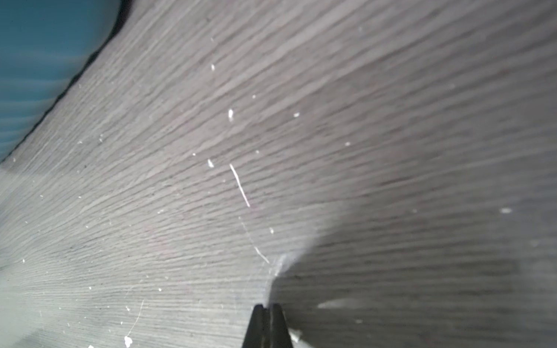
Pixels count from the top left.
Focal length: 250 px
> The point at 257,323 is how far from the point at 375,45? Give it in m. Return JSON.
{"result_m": 0.084}
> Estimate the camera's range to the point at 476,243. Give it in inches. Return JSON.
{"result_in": 2.5}
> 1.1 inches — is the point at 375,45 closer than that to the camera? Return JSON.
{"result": false}
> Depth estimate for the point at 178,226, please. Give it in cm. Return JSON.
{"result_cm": 11.8}
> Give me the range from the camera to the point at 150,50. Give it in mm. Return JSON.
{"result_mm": 104}
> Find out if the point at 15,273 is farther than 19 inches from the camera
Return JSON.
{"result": false}
